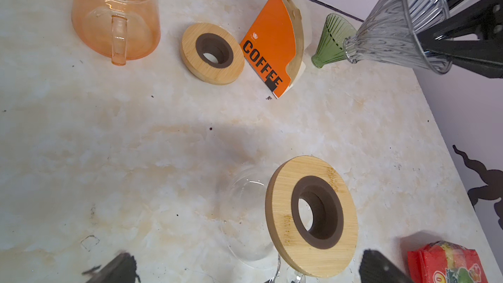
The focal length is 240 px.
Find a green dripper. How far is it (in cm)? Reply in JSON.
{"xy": [331, 41], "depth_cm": 43.3}
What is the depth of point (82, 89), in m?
0.28
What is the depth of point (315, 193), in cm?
23.2
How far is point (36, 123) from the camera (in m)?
0.25
